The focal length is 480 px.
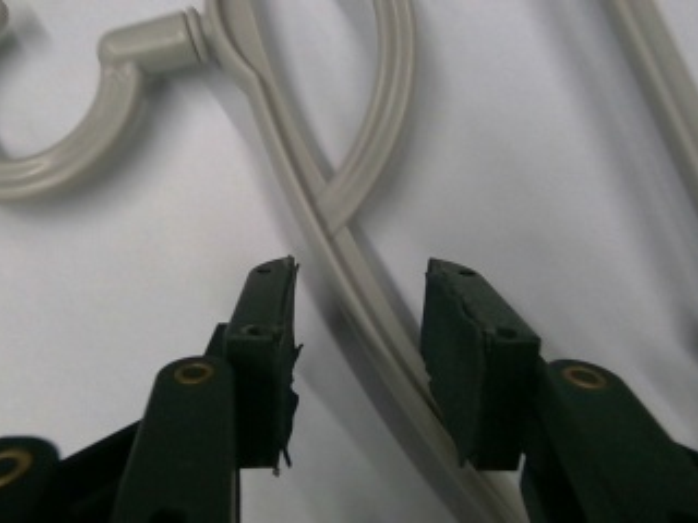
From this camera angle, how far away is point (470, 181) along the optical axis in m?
0.13

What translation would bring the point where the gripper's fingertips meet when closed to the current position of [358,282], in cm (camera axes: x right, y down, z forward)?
(0.2, -0.2, -1.2)

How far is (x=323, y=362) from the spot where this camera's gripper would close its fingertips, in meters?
0.02

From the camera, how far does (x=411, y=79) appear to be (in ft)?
0.44

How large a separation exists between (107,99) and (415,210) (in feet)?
0.30

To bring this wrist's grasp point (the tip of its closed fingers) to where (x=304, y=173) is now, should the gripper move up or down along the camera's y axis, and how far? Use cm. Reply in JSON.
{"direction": "up", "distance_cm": 2.7}

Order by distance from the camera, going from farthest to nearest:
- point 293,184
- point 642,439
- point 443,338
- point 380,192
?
point 380,192 → point 293,184 → point 443,338 → point 642,439

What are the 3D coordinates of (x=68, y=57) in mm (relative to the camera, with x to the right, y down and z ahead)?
(-85, -62, 136)

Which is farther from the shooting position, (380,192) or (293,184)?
(380,192)

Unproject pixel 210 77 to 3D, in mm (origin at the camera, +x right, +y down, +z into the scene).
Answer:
(-41, -54, 137)

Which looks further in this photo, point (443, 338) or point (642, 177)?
point (642, 177)

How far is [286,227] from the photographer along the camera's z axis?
11.3 cm

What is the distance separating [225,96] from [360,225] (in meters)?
0.06

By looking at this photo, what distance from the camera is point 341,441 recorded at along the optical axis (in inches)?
4.52

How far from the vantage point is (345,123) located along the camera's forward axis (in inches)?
5.29

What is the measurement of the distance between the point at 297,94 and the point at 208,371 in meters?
0.10

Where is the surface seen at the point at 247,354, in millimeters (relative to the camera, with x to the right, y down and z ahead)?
(-15, 14, 68)

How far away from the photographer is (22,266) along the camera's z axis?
12.2 cm

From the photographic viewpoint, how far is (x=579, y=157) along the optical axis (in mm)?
134

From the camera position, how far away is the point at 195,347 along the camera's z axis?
115 millimetres

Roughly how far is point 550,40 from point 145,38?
11.7cm

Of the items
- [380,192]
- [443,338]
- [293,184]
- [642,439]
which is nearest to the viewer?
[642,439]

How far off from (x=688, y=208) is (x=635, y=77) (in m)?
0.04

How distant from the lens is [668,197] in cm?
13.2

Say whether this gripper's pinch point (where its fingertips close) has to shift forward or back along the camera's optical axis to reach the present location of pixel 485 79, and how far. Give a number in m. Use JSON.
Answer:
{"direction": "forward", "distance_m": 0.026}

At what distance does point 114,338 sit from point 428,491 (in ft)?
0.28

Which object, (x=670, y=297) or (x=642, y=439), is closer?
(x=642, y=439)
